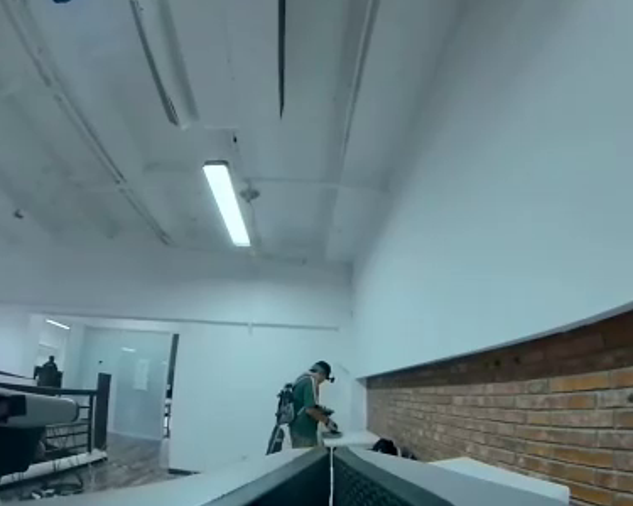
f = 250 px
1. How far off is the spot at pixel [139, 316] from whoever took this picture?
Approx. 3.24 metres
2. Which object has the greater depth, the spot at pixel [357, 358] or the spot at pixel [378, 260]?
The spot at pixel [357, 358]
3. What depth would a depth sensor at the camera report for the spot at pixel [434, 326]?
Approx. 1.24 metres
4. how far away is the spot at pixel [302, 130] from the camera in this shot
Approx. 2.23 metres
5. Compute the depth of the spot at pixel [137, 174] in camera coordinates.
Approx. 2.73 metres
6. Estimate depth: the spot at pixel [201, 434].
Approx. 2.55 metres
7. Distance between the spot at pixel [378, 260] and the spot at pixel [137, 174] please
Approx. 2.84 metres
